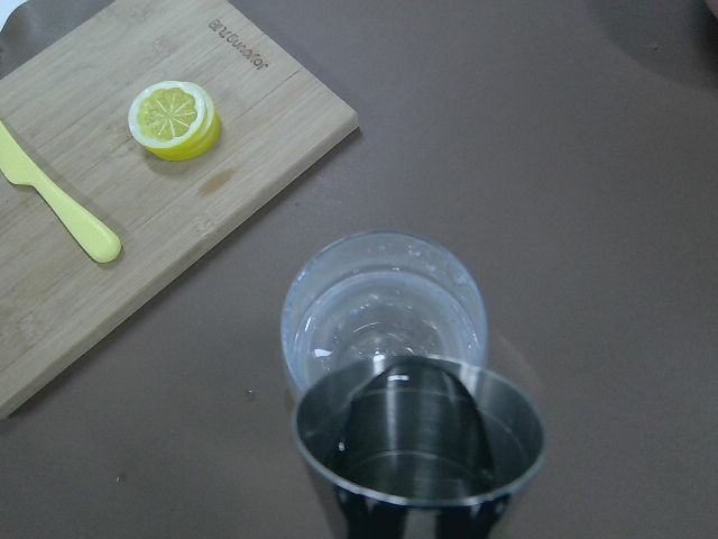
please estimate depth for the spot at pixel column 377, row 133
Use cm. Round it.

Close to 41 centimeters.

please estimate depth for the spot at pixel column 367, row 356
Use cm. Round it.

Close to 21 centimeters.

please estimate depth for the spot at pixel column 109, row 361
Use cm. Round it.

Close to 36 centimeters.

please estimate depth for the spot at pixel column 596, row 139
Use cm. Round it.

Close to 40 centimeters.

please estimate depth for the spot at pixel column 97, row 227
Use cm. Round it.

Close to 37 centimeters.

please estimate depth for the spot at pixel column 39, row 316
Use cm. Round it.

Close to 36 centimeters.

